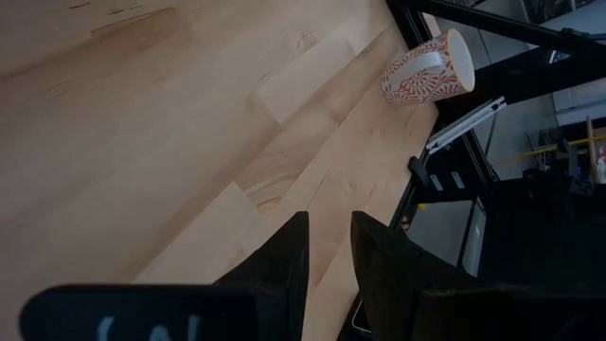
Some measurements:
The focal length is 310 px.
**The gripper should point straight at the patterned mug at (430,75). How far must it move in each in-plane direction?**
Move the gripper 15.0cm to the right and 4.0cm up.

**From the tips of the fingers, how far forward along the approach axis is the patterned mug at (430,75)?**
Around 31.8cm to go.

